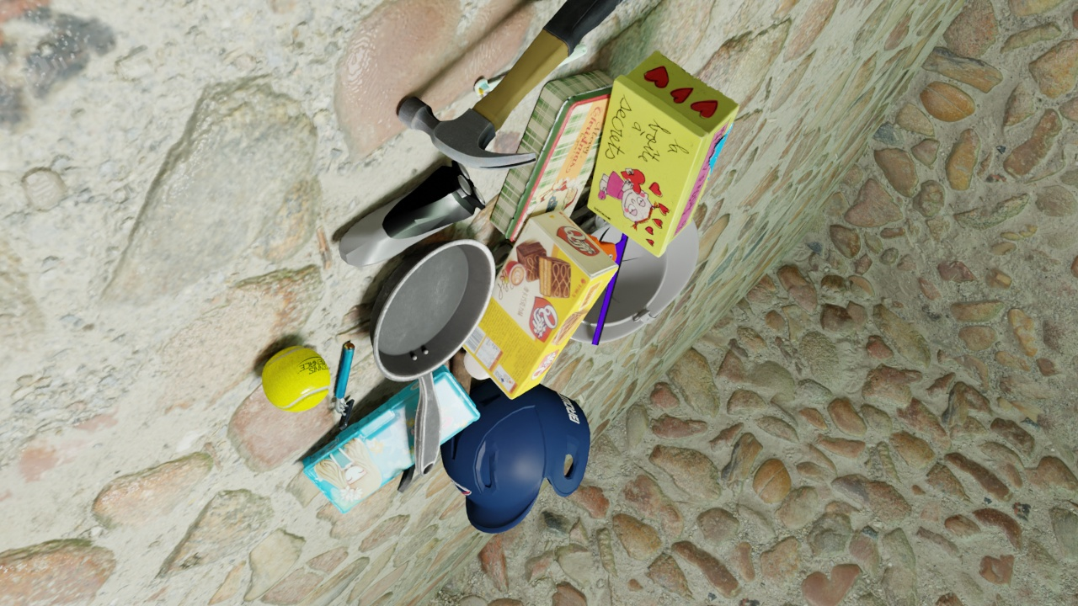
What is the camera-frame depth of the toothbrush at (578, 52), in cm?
75.7
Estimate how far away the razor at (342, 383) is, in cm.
92.5
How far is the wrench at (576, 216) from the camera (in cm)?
109.4
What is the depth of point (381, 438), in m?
1.020
